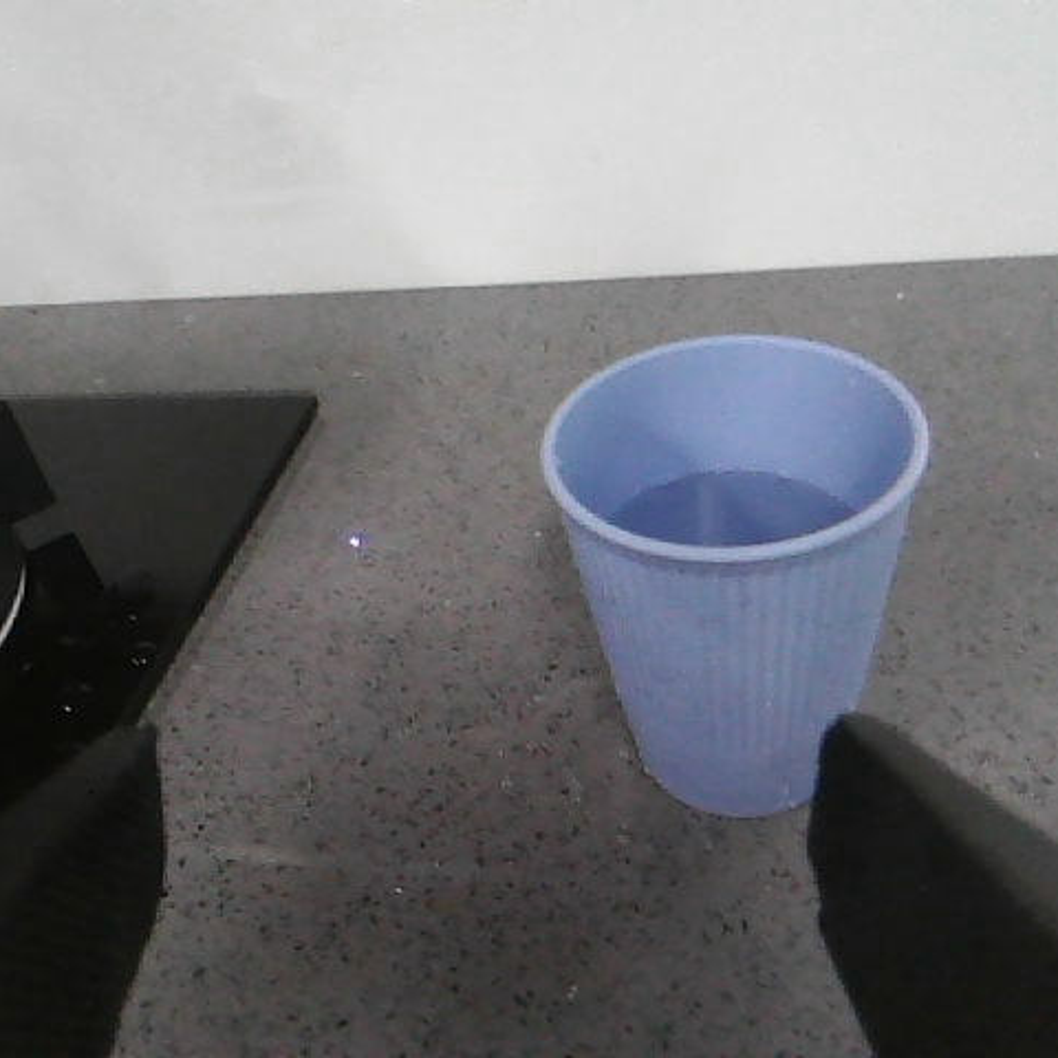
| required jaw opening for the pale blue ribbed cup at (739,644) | 7.3 centimeters |
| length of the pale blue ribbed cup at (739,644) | 11.8 centimeters |
